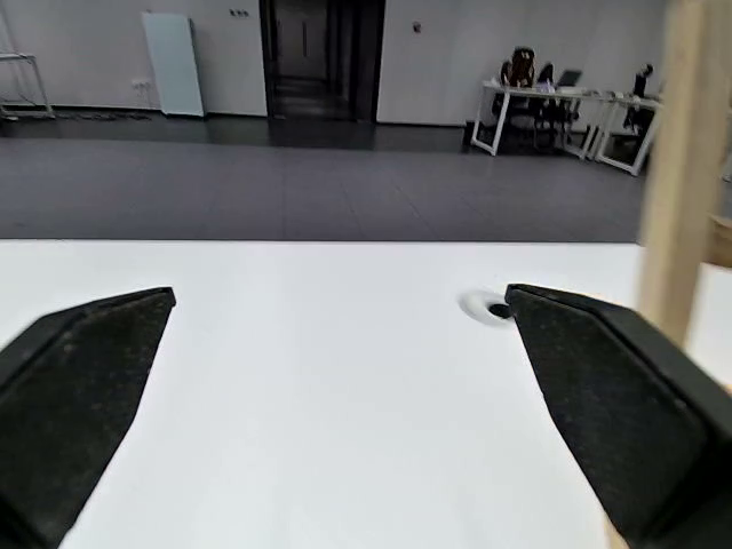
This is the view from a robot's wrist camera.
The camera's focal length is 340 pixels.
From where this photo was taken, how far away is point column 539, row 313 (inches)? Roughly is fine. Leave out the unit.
3
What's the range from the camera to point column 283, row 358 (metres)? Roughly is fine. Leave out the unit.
0.29
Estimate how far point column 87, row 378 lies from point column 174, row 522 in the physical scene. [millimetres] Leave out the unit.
157
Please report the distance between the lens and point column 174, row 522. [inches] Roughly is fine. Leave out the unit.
7
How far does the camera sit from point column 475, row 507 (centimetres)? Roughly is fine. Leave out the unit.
20
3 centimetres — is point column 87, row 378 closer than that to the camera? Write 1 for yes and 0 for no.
0
